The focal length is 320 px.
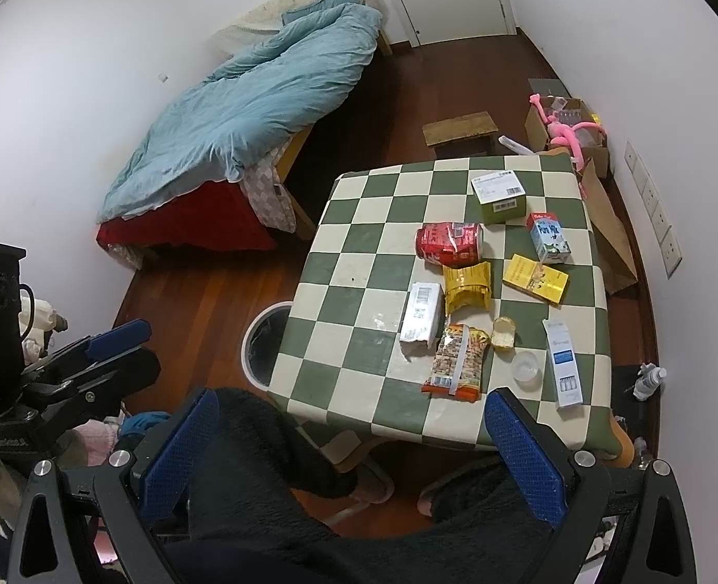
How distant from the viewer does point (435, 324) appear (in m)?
0.470

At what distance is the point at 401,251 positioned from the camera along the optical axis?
594 mm

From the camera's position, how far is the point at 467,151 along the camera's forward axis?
1085 mm

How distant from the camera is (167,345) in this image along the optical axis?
1446mm

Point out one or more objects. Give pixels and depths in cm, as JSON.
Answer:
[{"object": "snack packet", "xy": [458, 361], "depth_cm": 42.6}, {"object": "green-and-cream checkered table", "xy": [354, 267], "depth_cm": 61.9}, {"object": "white barcode box", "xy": [421, 311], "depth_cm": 47.9}, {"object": "green box", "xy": [502, 197], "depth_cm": 48.9}, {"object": "yellow box", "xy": [535, 279], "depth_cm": 44.9}, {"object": "blue-white box", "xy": [564, 363], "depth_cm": 35.7}]

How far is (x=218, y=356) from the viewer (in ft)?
4.120

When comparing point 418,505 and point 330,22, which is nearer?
point 418,505

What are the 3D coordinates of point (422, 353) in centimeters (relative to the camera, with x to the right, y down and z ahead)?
(9.9, 9.4, 48.4)

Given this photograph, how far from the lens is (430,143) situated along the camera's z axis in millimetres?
1072

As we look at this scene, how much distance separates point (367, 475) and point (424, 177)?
2.385 ft

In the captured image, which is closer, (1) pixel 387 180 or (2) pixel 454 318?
(2) pixel 454 318

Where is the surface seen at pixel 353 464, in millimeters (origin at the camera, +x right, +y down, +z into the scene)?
(-10, 382, 641)

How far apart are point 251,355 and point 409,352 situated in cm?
52.7

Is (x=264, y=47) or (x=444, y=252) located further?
(x=264, y=47)

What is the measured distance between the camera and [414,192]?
0.656 m

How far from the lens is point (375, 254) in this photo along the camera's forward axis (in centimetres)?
61.4

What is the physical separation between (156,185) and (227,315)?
0.668 m

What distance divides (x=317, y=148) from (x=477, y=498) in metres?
1.801
